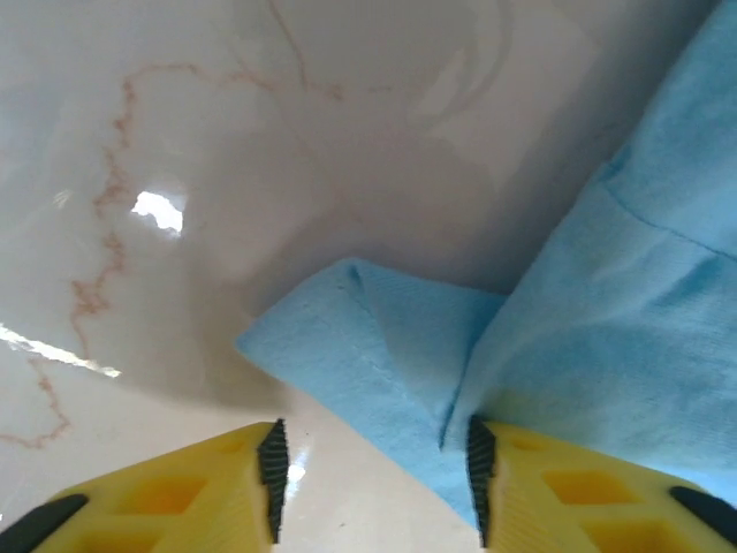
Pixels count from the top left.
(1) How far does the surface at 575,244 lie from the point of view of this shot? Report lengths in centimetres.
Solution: 8.1 cm
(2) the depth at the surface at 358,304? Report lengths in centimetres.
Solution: 8.4 cm
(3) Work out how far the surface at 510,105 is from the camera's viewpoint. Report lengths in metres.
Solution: 0.070 m
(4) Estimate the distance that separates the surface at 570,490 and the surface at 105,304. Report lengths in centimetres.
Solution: 8.7 cm
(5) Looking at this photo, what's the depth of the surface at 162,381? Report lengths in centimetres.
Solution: 9.3 cm
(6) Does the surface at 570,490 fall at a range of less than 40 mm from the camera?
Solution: no
